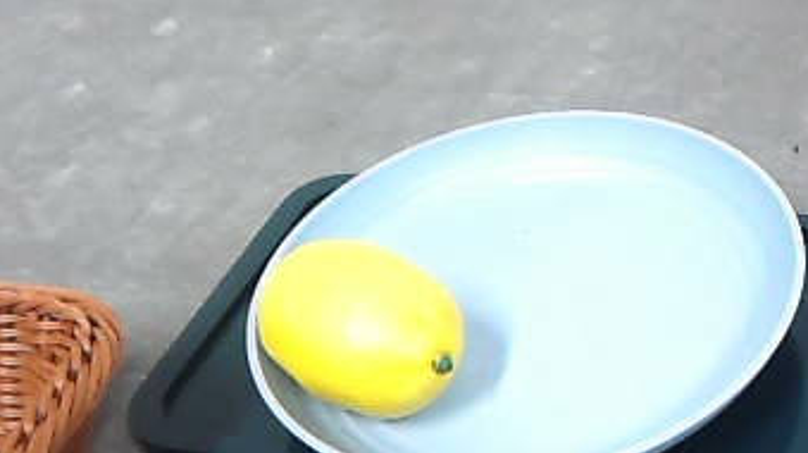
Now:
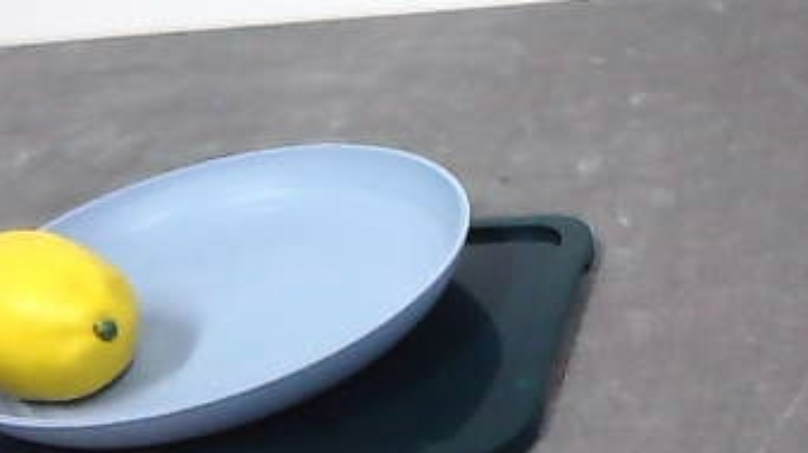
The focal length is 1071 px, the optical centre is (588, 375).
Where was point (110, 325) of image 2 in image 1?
[447, 360]
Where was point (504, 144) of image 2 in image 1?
[789, 95]
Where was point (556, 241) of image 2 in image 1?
out of view
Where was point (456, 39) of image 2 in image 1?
out of view
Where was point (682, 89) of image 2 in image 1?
out of view
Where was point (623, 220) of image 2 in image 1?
out of view
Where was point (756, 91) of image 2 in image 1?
out of view
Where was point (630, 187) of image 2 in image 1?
out of view
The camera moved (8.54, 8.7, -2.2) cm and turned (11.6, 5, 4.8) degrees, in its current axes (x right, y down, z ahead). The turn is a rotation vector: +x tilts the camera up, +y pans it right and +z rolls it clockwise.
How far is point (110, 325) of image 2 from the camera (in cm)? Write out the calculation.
In image 1: (447, 360)
Lens distortion: small
Corrected for the turn = (447, 360) rotated by (-11.6, -5, -4.8) degrees = (355, 597)
Disparity in y = 597 − 325 = 272 px
Pixels from centre = 597 − 375 = 222 px
Depth = (focal length × move down − pixels from centre × move ahead) ÷ disparity = (1071 × 8.7 − 222 × (-2.2)) ÷ 272 = (9317.7 − (-488.4)) ÷ 272 = 9806.1 ÷ 272 = 36.1 cm
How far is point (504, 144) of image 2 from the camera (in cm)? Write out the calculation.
In image 1: (789, 95)
Lens distortion: small
Corrected for the turn = (789, 95) rotated by (-11.6, -5, -4.8) degrees = (674, 308)
Disparity in x = 674 − 504 = 170 px
Pixels from centre = 674 − 588 = 86 px
Depth = (focal length × move right − pixels from centre × move ahead) ÷ disparity = (1071 × 8.54 − 86 × (-2.2)) ÷ 170 = (9146.34 − (-189.2)) ÷ 170 = 9335.54 ÷ 170 = 54.9 cm
